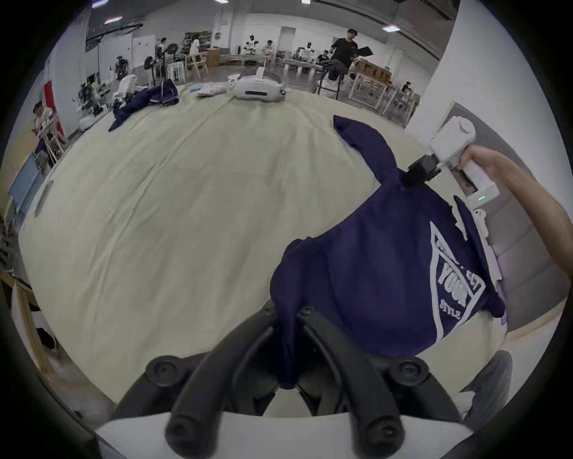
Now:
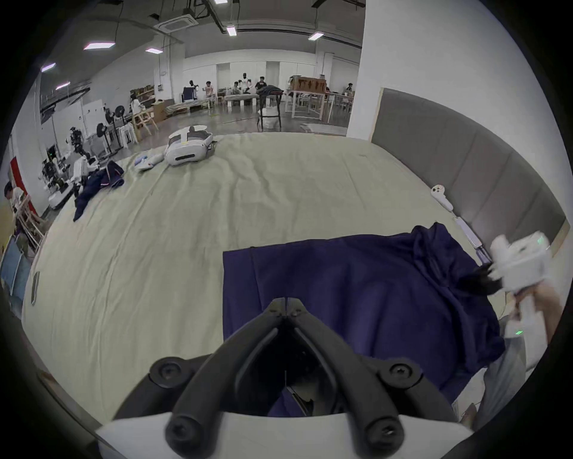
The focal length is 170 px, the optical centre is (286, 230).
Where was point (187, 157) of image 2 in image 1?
[258, 94]
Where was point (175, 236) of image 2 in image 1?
[244, 158]
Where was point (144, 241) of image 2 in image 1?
[201, 155]
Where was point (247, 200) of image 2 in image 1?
[327, 149]
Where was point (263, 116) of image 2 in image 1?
[322, 87]
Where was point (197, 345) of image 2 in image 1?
[259, 285]
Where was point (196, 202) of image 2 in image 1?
[270, 134]
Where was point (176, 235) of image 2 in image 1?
[245, 157]
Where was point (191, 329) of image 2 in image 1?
[254, 264]
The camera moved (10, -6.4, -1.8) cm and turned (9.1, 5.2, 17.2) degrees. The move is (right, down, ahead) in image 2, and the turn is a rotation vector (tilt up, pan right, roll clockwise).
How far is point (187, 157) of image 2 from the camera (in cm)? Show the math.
Match in image 1: (258, 94)
Lens distortion: too large to triangulate
Depth by eye ≈ 50.5 cm
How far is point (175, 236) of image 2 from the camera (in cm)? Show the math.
Match in image 1: (244, 158)
Lens distortion: too large to triangulate
Depth by eye ≈ 29.9 cm
